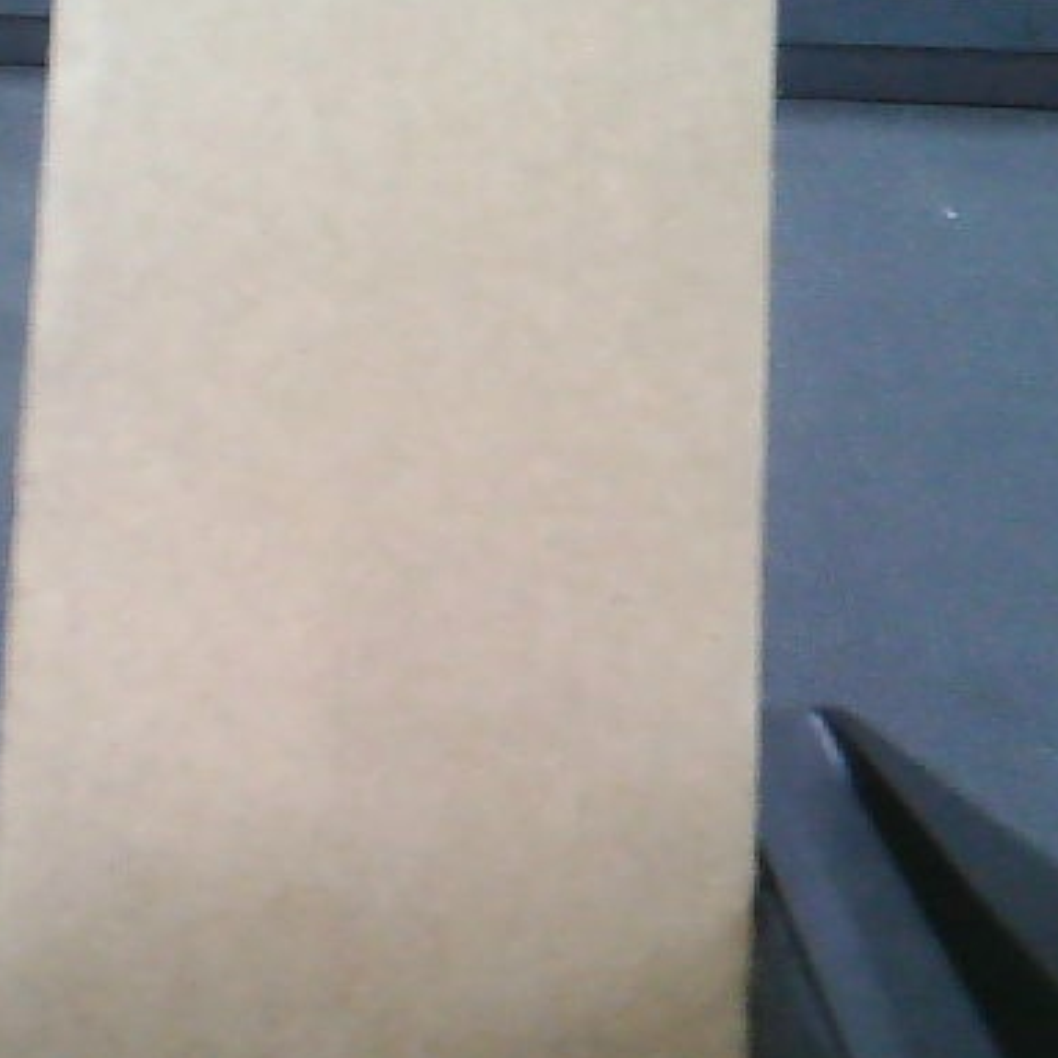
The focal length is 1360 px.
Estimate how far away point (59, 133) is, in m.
0.091
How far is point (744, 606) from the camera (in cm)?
8.7
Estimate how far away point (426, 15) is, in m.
0.090
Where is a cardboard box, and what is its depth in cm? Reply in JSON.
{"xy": [390, 451], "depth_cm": 8.8}
